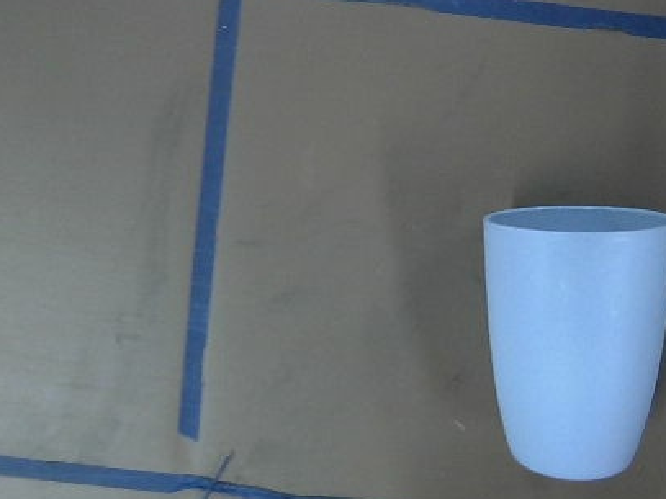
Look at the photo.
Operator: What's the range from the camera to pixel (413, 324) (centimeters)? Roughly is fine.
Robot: around 36 cm
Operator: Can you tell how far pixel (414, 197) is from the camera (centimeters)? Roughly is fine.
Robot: around 36 cm
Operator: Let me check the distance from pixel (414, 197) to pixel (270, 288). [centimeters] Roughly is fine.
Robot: around 8 cm
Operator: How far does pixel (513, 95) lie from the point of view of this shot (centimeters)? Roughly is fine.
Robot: around 35 cm
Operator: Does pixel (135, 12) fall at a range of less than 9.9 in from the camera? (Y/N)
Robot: N
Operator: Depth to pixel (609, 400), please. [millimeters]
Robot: around 295 mm
